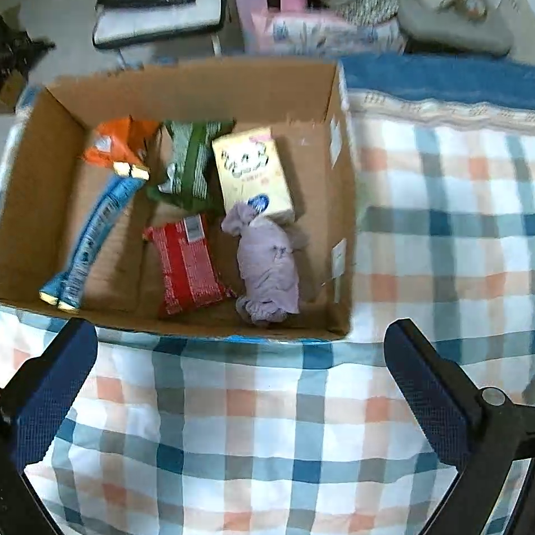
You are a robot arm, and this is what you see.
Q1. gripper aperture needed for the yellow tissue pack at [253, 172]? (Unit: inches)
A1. That'd be about 2.5 in.

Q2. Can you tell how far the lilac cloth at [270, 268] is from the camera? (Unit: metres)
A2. Estimated at 0.294 m.

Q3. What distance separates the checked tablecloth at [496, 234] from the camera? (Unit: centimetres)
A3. Around 32.9 cm.

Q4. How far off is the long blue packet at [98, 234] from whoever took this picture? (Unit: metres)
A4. 0.315 m, roughly.

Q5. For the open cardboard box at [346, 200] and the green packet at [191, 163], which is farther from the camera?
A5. The green packet is further away.

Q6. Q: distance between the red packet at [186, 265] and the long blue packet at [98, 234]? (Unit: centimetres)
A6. Around 9.1 cm, point to point.

